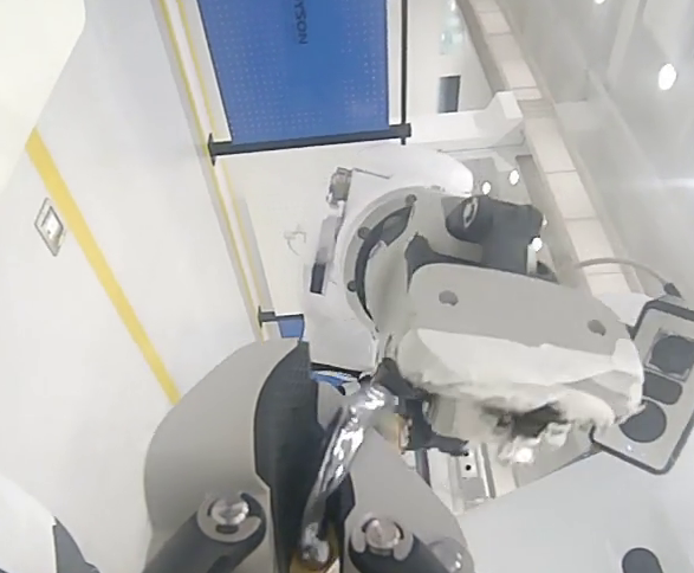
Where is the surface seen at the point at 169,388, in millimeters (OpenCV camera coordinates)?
(-786, 445, 2445)

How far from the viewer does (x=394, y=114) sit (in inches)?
133.15

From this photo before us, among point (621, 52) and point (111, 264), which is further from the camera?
point (621, 52)

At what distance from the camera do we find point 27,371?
1.41 meters

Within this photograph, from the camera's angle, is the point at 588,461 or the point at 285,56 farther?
the point at 285,56

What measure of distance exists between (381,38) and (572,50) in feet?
16.12

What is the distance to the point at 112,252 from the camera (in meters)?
2.02

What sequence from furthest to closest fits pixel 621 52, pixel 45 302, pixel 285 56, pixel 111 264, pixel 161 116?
1. pixel 621 52
2. pixel 285 56
3. pixel 161 116
4. pixel 111 264
5. pixel 45 302

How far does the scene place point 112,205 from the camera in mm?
2078

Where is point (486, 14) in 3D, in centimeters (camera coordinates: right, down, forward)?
(172.2, -332.4, 770.7)

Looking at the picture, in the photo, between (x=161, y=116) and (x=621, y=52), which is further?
(x=621, y=52)

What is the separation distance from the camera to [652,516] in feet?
1.27

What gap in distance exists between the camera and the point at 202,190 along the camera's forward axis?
3359 millimetres

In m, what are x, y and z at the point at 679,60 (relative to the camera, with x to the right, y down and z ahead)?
(3.098, -2.085, 5.714)

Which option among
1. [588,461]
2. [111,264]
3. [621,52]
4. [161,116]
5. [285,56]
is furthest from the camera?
[621,52]

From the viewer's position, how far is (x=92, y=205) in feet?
6.26

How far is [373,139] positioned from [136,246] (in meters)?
1.71

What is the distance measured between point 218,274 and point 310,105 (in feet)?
3.61

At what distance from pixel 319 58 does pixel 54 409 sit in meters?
2.31

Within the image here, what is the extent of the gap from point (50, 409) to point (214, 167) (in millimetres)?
2432

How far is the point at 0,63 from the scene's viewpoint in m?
0.40

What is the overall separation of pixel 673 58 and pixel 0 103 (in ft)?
21.75

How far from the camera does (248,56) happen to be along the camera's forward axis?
123.59 inches
